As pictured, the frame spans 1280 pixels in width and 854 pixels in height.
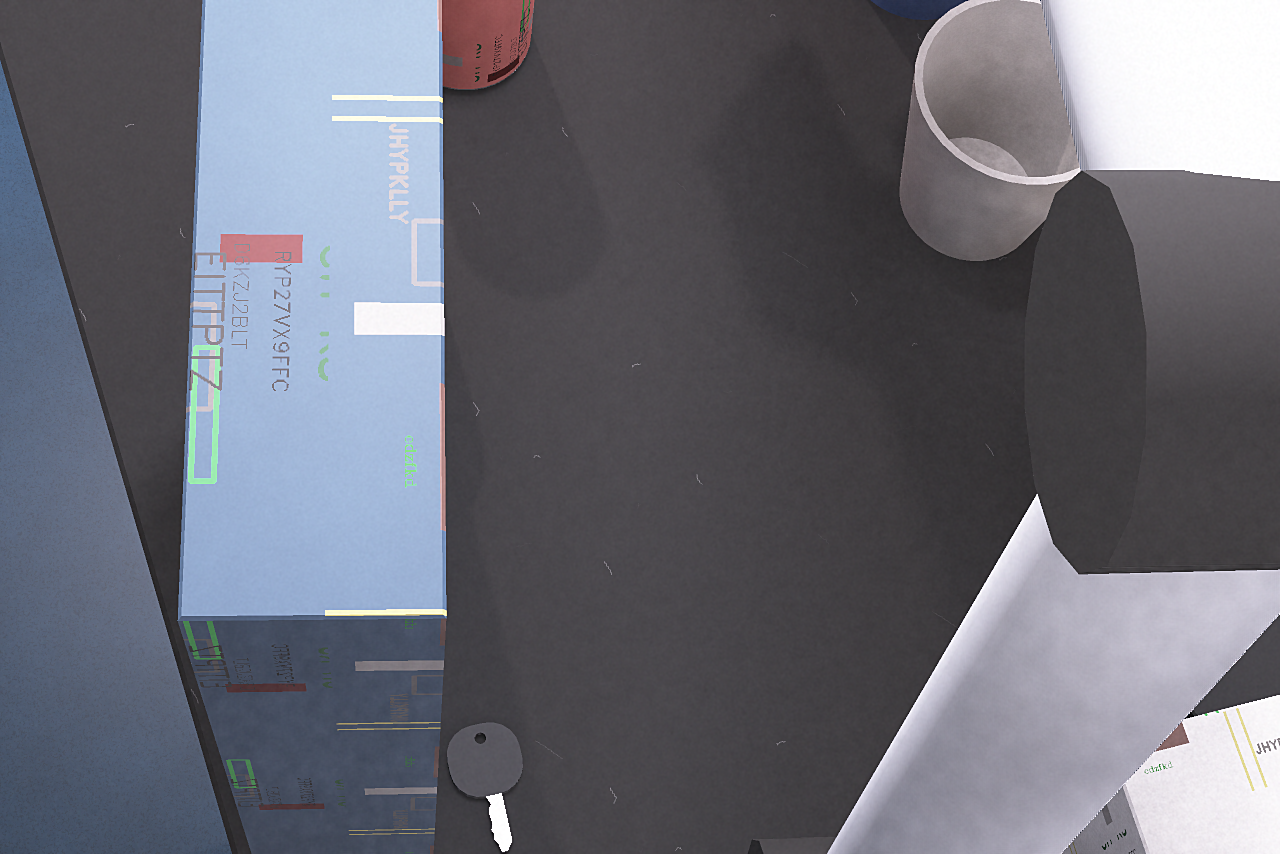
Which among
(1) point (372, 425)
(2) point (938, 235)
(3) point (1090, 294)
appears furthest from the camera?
(2) point (938, 235)

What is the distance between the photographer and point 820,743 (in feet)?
2.612

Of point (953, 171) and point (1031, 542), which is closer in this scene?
point (1031, 542)

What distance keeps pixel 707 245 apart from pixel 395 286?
0.379 metres

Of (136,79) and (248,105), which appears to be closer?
(248,105)

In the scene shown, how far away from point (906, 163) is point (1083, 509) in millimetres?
566

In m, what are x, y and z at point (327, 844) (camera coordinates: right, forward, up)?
(-0.095, 0.680, -0.127)

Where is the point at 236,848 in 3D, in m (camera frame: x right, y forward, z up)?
(-0.138, 0.763, -0.144)

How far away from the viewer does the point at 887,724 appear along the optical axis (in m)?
0.801

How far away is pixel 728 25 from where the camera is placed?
35.67 inches

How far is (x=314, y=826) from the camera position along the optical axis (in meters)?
0.655

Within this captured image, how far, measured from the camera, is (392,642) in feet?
1.596

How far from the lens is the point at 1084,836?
2.220 ft

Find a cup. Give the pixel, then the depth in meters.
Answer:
(991,121), 0.882 meters

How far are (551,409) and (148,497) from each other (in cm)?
15.0

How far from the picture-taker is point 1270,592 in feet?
1.048

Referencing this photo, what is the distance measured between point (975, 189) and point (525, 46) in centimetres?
19.1

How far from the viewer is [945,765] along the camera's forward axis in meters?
0.419
